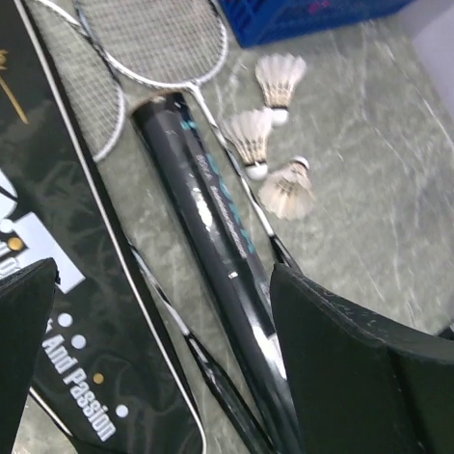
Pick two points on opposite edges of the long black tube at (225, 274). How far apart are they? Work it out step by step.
Actual size ~ 5.8 cm
Edges: (207, 282), (259, 260)
Apparent size = sqrt((259 - 207)**2 + (282 - 260)**2) = 56 px
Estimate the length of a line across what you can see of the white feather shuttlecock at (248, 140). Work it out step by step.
Actual size ~ 7.8 cm
Edges: (248, 111), (248, 175)
Apparent size = 175 - 111 = 64 px
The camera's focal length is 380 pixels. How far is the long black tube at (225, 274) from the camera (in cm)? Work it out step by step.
Distance from the camera = focal length * actual size / apparent size = 380 * 5.8 / 56 = 39.4 cm
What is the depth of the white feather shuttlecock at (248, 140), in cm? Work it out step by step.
Distance from the camera = focal length * actual size / apparent size = 380 * 7.8 / 64 = 46.3 cm
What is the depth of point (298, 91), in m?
0.537
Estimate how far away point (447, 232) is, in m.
0.566
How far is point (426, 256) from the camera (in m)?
0.543
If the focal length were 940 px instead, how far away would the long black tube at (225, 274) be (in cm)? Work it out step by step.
Distance from the camera = focal length * actual size / apparent size = 940 * 5.8 / 56 = 97.4 cm
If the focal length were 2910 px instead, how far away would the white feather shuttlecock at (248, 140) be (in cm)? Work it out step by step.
Distance from the camera = focal length * actual size / apparent size = 2910 * 7.8 / 64 = 354.7 cm
